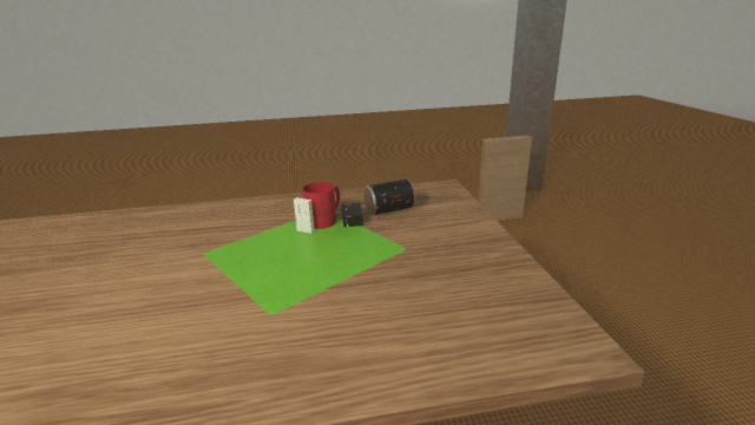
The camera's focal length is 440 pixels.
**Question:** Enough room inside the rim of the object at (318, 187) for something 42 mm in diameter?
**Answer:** yes

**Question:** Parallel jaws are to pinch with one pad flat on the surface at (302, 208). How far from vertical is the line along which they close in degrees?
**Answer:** 89

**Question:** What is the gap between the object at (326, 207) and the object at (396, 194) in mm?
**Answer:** 60

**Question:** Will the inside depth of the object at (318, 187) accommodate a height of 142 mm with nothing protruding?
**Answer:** no

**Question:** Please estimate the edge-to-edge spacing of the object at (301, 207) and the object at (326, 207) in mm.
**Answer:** 9

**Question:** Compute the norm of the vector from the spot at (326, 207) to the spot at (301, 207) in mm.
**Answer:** 57

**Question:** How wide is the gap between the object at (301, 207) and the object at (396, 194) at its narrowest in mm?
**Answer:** 148

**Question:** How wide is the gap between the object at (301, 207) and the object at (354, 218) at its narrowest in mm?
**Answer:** 68

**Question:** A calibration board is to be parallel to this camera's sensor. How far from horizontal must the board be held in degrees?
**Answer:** 66

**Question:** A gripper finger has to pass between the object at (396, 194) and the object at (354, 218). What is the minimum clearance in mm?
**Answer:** 17

